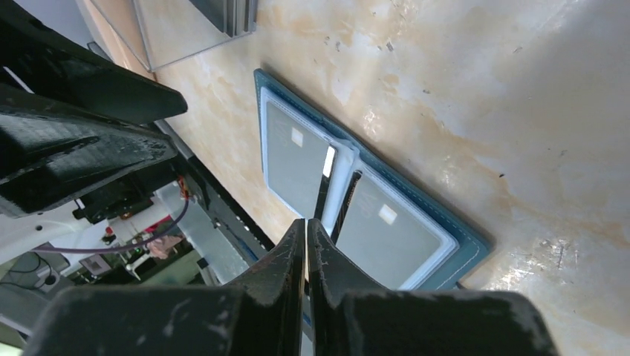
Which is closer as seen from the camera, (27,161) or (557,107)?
(557,107)

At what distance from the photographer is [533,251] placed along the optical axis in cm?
12.2

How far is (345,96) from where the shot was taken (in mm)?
156

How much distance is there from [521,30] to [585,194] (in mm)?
54

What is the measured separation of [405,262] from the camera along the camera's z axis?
0.557 ft

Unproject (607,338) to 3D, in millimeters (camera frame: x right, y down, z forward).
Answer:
(107, 58, 117)

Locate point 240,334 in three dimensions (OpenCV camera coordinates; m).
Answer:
(-0.008, 0.017, 0.035)

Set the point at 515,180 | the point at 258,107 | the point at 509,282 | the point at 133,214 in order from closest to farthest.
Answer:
the point at 515,180, the point at 509,282, the point at 258,107, the point at 133,214

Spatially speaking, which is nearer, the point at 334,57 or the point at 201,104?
the point at 334,57

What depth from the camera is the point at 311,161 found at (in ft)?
0.616

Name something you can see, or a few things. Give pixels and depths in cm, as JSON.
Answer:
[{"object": "credit cards", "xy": [297, 159], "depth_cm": 19.8}]

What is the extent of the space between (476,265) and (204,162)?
35.1 centimetres

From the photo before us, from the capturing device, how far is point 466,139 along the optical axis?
0.389 ft

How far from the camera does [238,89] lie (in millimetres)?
238

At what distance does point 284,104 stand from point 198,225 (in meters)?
0.558

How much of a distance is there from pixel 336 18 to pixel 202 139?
0.273 meters

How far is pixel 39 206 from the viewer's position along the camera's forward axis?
16.5 cm

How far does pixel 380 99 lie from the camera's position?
0.140 m
